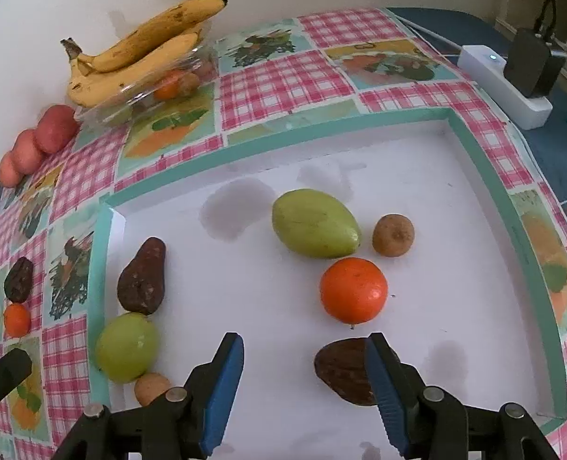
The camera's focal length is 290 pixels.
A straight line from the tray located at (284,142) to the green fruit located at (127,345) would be 171 mm long.
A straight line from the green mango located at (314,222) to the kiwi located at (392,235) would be 44 mm long.
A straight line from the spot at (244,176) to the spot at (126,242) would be 115 mm long.
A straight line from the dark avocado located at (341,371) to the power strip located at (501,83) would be 298 mm long.
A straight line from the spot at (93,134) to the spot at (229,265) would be 326 mm long.
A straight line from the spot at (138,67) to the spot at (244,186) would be 203 mm long.
